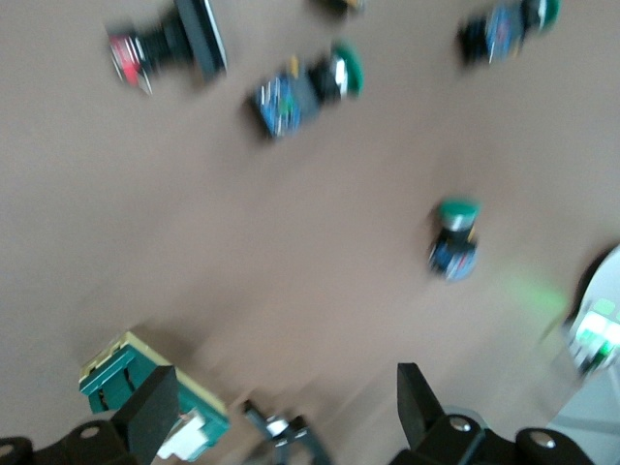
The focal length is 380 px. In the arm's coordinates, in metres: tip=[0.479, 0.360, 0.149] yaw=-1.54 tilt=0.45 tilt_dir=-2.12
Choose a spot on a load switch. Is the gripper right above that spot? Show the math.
Load switch: at (115, 379)
Spot straight below the gripper: (222, 247)
Gap right in the picture ≈ -0.089 m
Gap up in the picture ≈ -0.075 m
Picture right, in the arm's axes = (cos(yaw), sin(yaw)) = (cos(-1.54), sin(-1.54)) = (0.031, -1.000)
Picture up, in the arm's axes = (-sin(yaw), cos(yaw)) = (1.000, 0.031)
Move = gap right * picture right + gap up * picture up = -0.089 * (0.031, -1.000) + (-0.075) * (1.000, 0.031) = (-0.078, 0.087) m
Target = tip + move = (0.479, 0.360) + (-0.078, 0.087) = (0.401, 0.447) m
Length of the move = sqrt((-0.078)^2 + 0.087^2) = 0.117 m
Lined up (within 0.02 m)? 0.117 >= 0.02, so no
